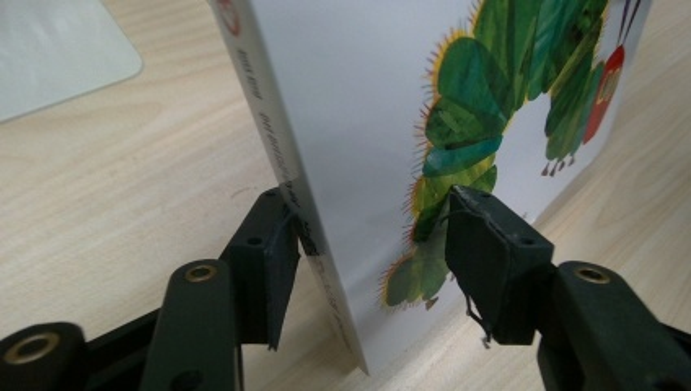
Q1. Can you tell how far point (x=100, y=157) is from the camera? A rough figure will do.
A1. 6 in

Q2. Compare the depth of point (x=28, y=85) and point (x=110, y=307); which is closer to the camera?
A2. point (x=110, y=307)

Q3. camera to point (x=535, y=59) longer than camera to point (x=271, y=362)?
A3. no

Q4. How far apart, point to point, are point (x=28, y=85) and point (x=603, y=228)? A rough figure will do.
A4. 12 in

